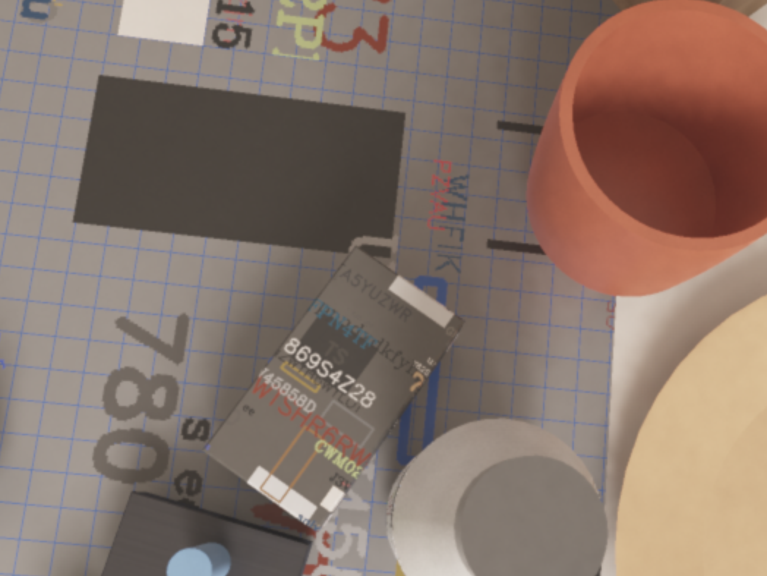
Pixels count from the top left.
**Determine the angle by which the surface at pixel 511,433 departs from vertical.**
approx. 25°

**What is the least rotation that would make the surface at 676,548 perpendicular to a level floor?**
approx. 72°

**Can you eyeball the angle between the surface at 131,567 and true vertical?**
approx. 90°

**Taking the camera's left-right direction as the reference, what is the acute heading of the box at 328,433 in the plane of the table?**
approx. 55°

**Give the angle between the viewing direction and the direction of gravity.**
approx. 15°

